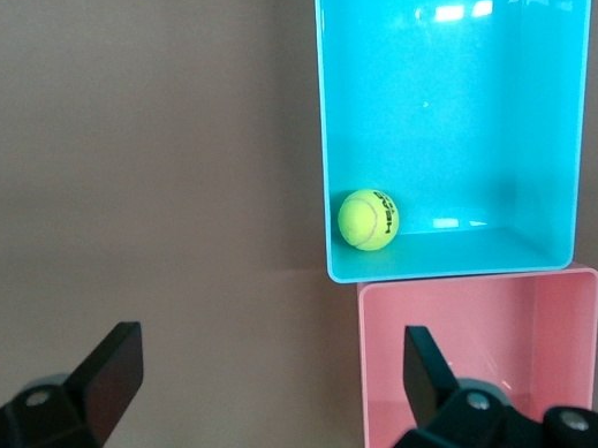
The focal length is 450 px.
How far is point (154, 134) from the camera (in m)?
0.50
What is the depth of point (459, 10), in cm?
48.1
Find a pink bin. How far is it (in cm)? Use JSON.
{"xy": [516, 332], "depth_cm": 55.5}
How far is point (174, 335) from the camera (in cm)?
54.7
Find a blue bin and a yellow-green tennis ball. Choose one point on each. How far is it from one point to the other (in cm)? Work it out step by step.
Blue bin: pixel (453, 22), depth: about 48.3 cm
Yellow-green tennis ball: pixel (368, 212), depth: about 46.4 cm
Offset across the image: about 22.7 cm
Depth offset = 48.3 - 46.4 = 1.9 cm
Total distance = sqrt(offset across the image^2 + depth offset^2) = sqrt(22.7^2 + 1.9^2) = 22.8 cm
